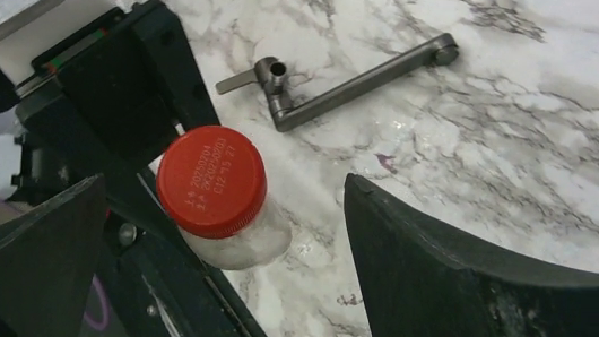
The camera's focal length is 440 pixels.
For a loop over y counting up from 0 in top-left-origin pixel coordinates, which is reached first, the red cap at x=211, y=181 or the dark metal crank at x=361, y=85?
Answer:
the dark metal crank
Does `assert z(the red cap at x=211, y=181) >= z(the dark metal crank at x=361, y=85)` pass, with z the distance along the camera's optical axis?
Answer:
no
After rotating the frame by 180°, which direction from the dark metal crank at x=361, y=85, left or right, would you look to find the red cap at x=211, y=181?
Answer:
right
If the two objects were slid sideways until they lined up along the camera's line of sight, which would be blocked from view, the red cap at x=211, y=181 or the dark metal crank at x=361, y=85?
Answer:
the dark metal crank
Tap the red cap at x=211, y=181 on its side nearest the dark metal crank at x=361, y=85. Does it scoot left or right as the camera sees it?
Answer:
left
